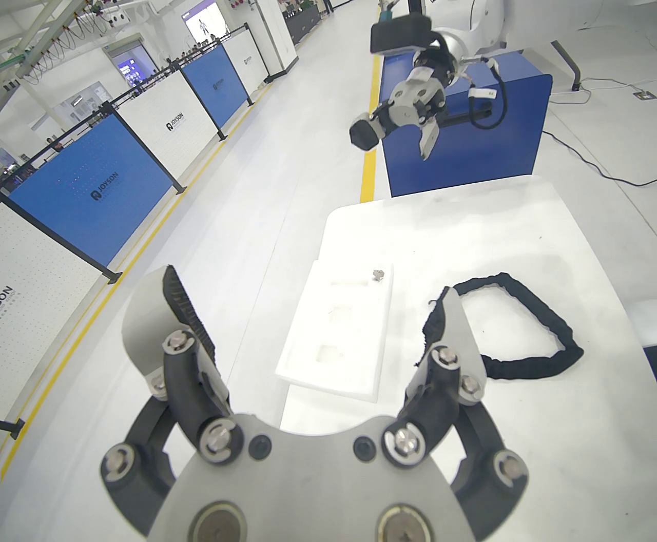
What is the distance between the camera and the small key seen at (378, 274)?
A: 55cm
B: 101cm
A
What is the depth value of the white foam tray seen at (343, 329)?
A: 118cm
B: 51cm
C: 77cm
B
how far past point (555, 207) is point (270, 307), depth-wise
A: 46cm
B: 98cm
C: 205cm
B
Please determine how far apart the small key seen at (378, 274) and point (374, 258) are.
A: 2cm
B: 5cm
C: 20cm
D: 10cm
D
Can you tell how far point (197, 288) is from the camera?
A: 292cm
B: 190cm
B
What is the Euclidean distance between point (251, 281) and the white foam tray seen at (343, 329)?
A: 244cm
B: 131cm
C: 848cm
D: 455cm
B
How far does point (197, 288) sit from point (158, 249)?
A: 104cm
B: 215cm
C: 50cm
A
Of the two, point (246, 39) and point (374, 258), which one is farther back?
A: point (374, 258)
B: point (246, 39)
B
